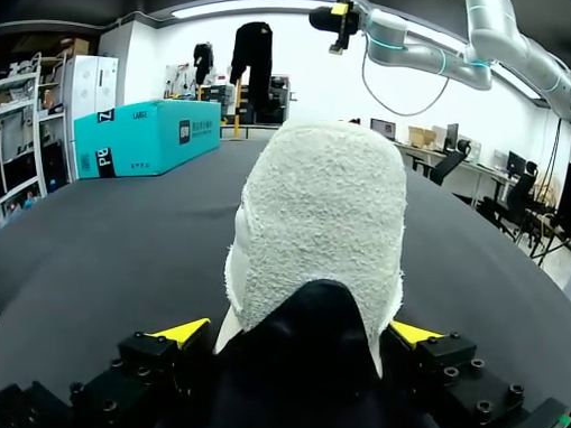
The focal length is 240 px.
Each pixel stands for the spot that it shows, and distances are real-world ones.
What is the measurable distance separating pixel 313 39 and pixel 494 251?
11.027ft

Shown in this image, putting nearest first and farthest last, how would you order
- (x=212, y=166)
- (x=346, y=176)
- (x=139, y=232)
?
1. (x=346, y=176)
2. (x=139, y=232)
3. (x=212, y=166)

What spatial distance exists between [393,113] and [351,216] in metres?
3.399

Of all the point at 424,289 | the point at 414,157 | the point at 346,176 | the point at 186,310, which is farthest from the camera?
the point at 414,157

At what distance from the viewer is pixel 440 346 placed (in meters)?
0.058

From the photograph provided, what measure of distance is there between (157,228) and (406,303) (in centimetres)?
25.9

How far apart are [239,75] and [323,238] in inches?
88.74

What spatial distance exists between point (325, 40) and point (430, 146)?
1991mm

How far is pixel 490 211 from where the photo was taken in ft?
7.330

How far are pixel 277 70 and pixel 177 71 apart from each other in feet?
5.052

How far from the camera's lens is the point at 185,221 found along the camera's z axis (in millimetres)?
260

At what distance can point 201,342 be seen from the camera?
3.21 inches

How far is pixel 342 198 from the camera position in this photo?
0.067 meters

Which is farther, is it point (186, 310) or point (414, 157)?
point (414, 157)

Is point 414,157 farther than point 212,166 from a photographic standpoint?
Yes

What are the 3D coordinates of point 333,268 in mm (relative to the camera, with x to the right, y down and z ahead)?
(15, 16, 69)

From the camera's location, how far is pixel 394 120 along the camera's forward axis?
2876 mm

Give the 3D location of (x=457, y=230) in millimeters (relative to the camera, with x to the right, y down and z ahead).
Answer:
(266, 20, 298)

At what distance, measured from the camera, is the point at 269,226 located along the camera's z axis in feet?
0.240

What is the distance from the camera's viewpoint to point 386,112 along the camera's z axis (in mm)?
2851

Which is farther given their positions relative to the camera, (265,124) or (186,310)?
(265,124)

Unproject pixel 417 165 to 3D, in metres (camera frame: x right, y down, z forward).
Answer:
(1.506, -0.592, 2.385)

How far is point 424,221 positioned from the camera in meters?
0.314
